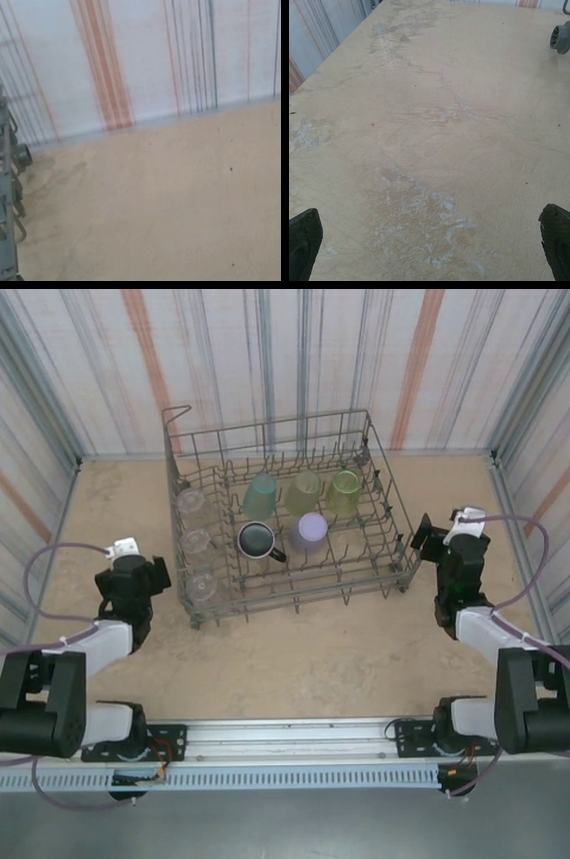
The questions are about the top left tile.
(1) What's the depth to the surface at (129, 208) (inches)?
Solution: 14.1 in
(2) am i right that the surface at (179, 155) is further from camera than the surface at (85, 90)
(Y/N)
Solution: N
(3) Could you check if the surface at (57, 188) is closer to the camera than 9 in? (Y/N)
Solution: N
